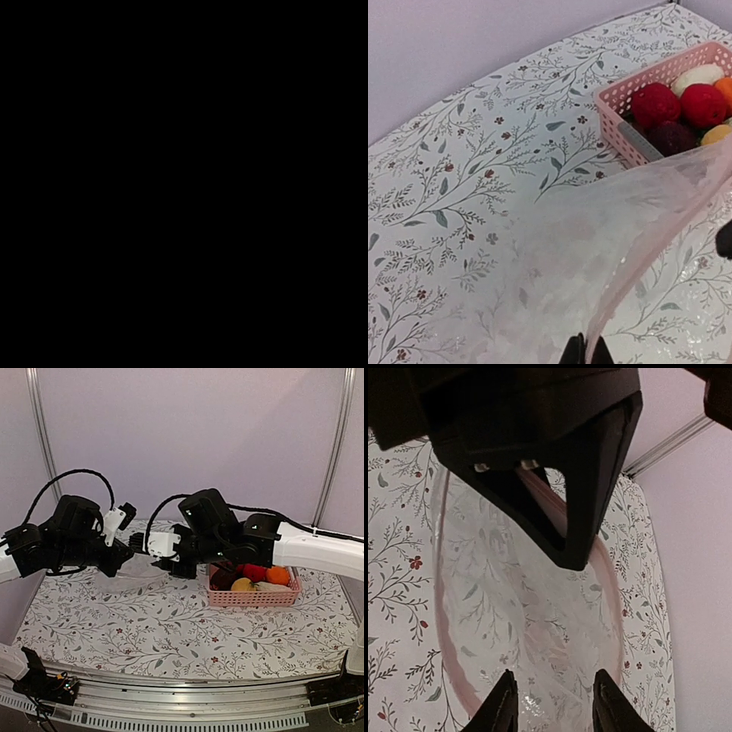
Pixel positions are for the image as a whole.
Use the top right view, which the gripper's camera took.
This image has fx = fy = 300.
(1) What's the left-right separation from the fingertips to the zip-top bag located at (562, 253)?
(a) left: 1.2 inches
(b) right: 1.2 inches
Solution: a
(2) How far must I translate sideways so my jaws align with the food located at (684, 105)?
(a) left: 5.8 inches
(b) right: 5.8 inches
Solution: b
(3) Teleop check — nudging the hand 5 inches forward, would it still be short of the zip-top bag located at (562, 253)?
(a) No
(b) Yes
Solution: b
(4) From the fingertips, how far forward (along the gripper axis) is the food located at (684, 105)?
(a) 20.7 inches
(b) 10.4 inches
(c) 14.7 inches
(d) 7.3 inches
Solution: c
